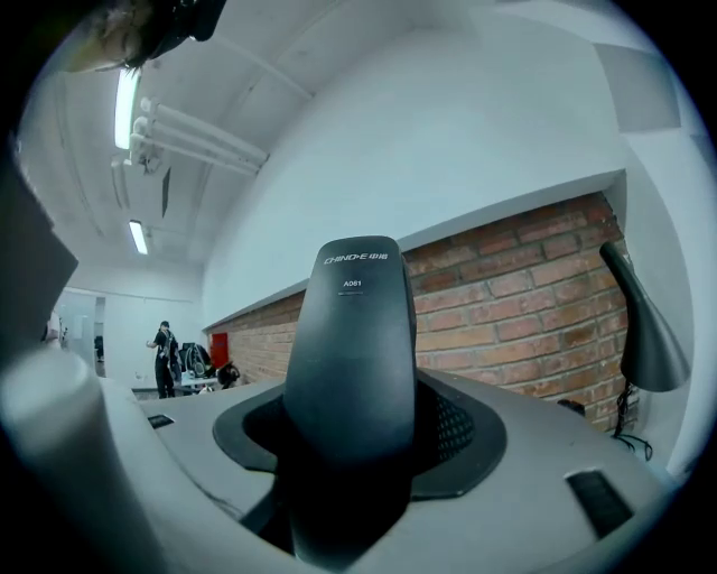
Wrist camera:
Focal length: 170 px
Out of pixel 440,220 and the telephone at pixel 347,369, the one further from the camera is pixel 440,220.
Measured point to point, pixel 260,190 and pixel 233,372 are 157.6 centimeters apart.
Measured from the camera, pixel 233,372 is 118.0 centimeters away.
